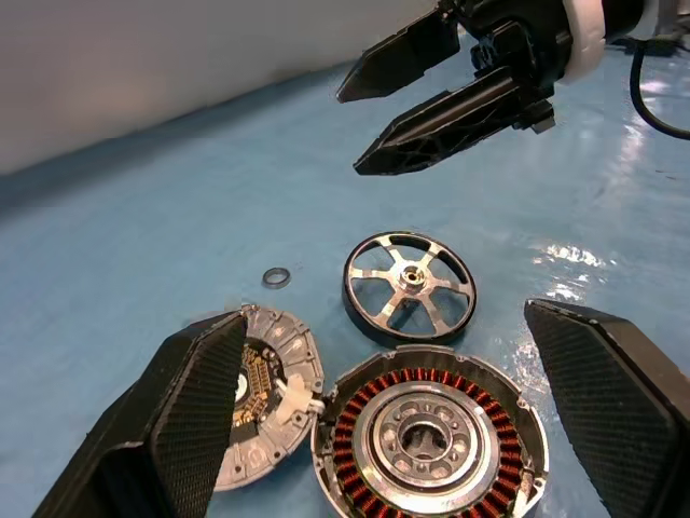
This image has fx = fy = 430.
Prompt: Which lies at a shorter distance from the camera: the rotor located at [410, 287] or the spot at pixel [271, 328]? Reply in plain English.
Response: Looking at the rotor located at [410, 287] and the spot at pixel [271, 328], what sits nearer the lens is the spot at pixel [271, 328].

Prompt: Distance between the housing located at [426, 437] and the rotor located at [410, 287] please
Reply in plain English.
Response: The estimated distance from the rotor located at [410, 287] to the housing located at [426, 437] is 0.108 m.

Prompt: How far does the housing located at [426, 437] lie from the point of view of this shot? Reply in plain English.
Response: The range from the camera to the housing located at [426, 437] is 0.184 m.

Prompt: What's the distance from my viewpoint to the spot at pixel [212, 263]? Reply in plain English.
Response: As far as I can tell, the spot at pixel [212, 263] is 0.329 m from the camera.

